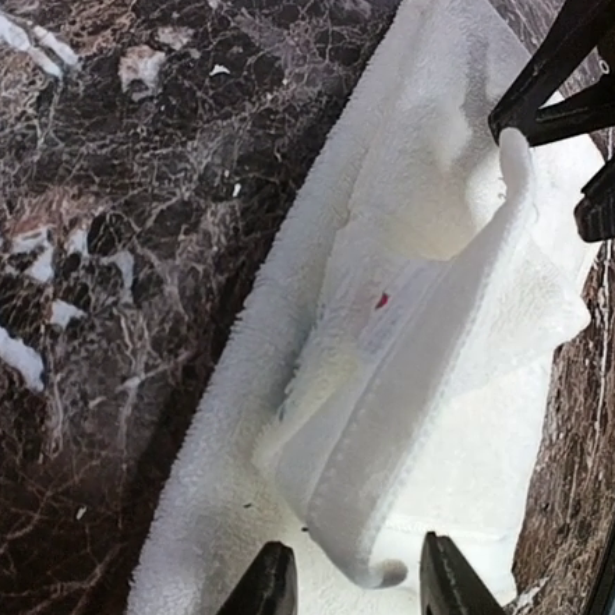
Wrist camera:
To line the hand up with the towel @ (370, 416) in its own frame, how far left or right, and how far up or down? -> Move 0.2cm right and 3.1cm up.
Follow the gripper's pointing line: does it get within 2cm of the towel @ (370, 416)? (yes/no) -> no
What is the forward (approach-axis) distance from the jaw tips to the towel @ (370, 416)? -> 1.1cm from the fingertips.
